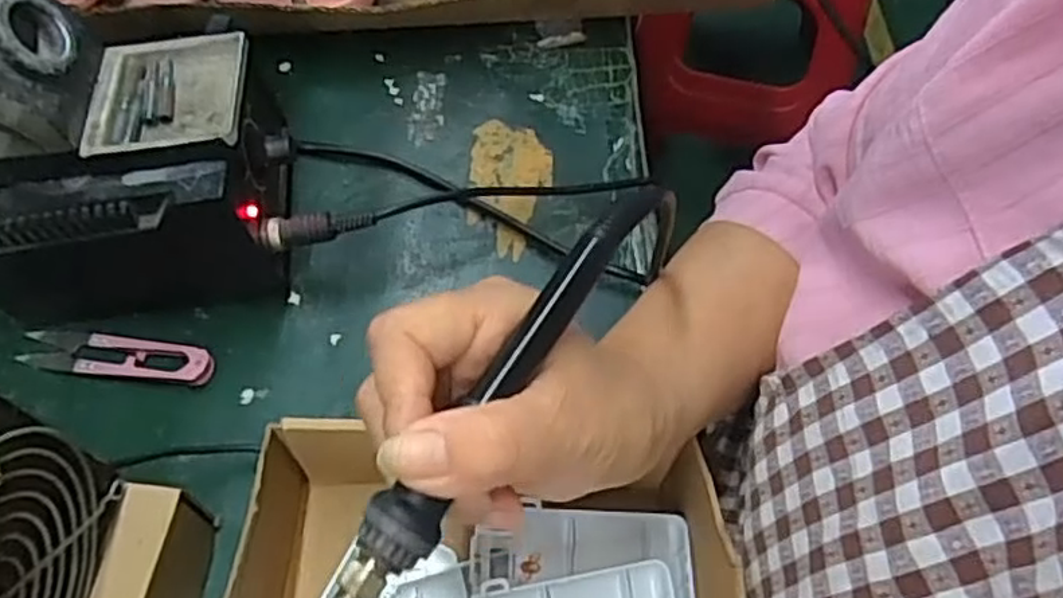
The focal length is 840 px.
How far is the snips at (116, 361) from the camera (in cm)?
43.8
